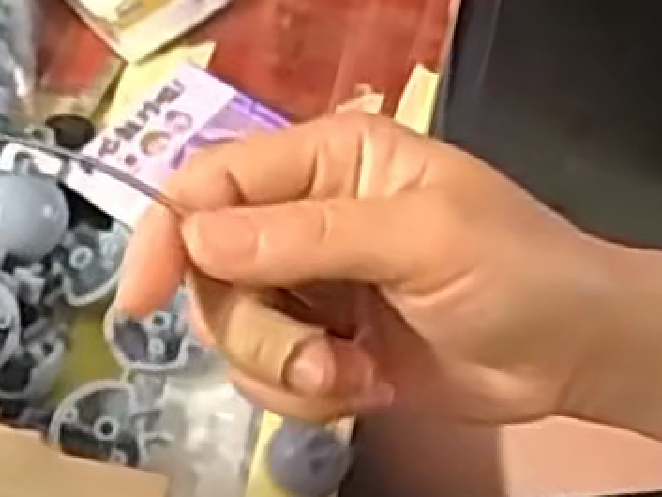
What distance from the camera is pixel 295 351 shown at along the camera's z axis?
0.978 feet

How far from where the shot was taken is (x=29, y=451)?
16.51 inches

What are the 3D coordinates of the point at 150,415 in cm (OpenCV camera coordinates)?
(-6.4, 5.9, 47.0)

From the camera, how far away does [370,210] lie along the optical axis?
304 millimetres

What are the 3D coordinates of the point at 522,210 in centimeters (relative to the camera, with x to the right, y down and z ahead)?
(4.7, -0.9, 32.2)

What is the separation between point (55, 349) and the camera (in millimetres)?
476

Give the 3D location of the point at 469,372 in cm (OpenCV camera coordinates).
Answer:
(3.5, 3.2, 33.5)

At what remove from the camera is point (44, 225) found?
0.508 meters

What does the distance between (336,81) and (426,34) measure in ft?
0.166

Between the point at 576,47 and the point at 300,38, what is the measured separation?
1215 mm

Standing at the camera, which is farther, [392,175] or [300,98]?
[300,98]

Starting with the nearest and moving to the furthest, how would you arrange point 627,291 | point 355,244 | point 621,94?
point 355,244
point 627,291
point 621,94

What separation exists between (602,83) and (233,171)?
1513 mm

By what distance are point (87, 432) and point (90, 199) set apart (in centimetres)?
10.0

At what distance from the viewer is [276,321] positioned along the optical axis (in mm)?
300

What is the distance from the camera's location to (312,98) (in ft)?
1.843

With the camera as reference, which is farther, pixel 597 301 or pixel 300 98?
pixel 300 98

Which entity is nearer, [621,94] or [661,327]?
[661,327]

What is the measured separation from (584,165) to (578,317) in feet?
3.978

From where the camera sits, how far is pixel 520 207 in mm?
323

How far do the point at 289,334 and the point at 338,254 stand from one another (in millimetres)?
21

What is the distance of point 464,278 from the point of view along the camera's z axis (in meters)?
0.304

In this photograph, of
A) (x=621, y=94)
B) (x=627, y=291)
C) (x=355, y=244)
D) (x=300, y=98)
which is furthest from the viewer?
(x=621, y=94)
